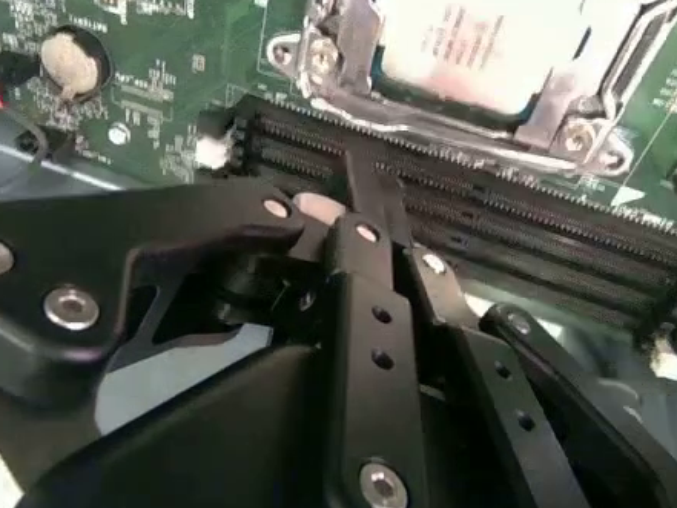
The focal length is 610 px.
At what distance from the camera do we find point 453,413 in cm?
9.2

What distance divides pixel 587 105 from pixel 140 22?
12.8 centimetres

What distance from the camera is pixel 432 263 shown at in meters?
0.129

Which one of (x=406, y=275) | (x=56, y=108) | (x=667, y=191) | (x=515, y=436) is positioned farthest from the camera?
(x=56, y=108)

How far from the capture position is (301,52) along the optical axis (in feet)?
0.536

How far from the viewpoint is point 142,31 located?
0.586 feet

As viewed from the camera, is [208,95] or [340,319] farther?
[208,95]

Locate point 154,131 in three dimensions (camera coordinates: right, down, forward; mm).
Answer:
(-62, -42, 202)

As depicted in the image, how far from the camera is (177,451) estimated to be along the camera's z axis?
0.065m

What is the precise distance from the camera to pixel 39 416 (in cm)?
6.7

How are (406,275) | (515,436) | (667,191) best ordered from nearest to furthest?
(515,436), (406,275), (667,191)

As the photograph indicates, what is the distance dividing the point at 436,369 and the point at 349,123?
9.6 centimetres

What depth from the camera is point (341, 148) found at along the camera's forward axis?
0.603 ft

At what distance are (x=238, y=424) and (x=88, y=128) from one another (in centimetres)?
16.9

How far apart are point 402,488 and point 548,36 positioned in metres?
0.116

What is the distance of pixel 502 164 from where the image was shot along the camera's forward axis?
0.576 feet

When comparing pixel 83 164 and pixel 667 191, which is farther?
pixel 83 164

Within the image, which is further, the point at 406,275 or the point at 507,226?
the point at 507,226

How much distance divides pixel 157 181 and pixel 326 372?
0.156m

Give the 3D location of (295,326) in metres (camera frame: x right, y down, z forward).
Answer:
(-0.008, 0.013, 0.109)

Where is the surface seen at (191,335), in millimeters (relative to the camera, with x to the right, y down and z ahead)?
(-25, 14, 105)

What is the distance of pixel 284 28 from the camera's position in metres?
0.166

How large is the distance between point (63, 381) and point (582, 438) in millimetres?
82
